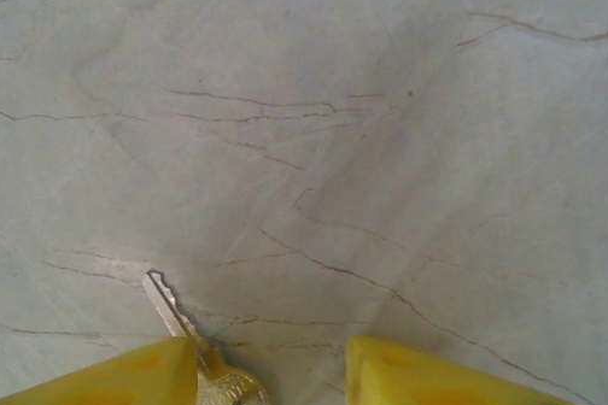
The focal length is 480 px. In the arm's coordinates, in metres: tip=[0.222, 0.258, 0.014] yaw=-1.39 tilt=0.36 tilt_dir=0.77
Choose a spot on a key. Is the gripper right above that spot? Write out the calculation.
Key: pixel (174, 312)
Where the gripper would land: (272, 350)
Gap right in the image: about -0.021 m
Gap up in the image: about 0.007 m
Image right, in the arm's axes = (cos(yaw), sin(yaw)) = (cos(-1.39), sin(-1.39)) = (0.180, -0.984)
Image up, in the arm's axes = (-sin(yaw), cos(yaw)) = (0.984, 0.180)
Move = gap right * image right + gap up * image up = -0.021 * (0.180, -0.984) + 0.007 * (0.984, 0.180) = (0.003, 0.022) m
Target = tip + move = (0.222, 0.258) + (0.003, 0.022) = (0.225, 0.280) m
Distance to move = sqrt(0.003^2 + 0.022^2) = 0.022 m
Lined up (within 0.02 m)? 0.022 >= 0.02, so no
